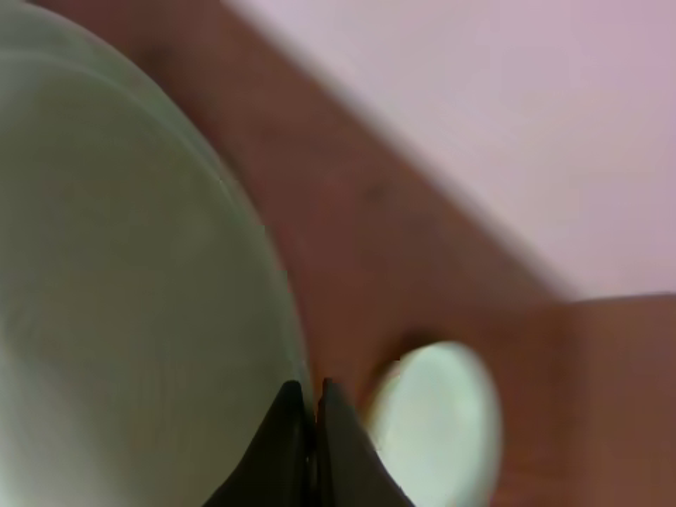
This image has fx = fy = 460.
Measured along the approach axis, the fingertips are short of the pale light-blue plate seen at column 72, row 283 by 3 cm.
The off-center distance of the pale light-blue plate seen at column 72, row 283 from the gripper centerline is 6 cm to the left.
